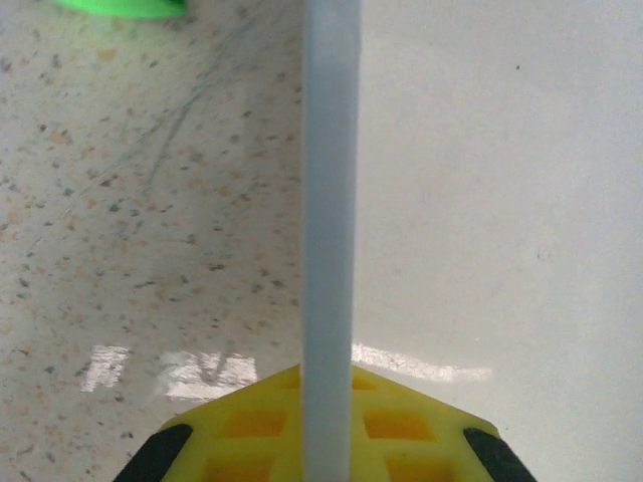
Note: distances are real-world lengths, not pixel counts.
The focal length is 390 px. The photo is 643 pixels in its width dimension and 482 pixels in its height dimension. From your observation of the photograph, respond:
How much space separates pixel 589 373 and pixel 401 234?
109 mm

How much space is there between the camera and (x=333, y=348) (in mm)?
55

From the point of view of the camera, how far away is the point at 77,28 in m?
0.12

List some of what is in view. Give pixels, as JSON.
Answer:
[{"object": "green brick", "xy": [122, 7]}]

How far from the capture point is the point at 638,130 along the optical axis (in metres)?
0.16

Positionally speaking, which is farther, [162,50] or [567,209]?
[567,209]

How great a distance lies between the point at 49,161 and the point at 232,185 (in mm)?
55

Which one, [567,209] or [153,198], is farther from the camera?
[567,209]

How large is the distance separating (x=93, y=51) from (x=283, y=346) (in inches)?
4.49

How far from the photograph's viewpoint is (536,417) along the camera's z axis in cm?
16.7

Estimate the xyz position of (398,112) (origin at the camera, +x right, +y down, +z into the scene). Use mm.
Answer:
(28, -46, 141)

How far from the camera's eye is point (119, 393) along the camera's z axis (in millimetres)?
132

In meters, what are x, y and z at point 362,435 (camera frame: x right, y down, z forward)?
(0.006, 0.030, 0.061)

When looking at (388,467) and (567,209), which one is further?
(567,209)

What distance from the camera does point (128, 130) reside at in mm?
123

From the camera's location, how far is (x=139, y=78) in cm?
12.2

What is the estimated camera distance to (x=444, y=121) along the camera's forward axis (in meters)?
0.14

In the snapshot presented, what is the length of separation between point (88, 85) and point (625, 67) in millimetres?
195
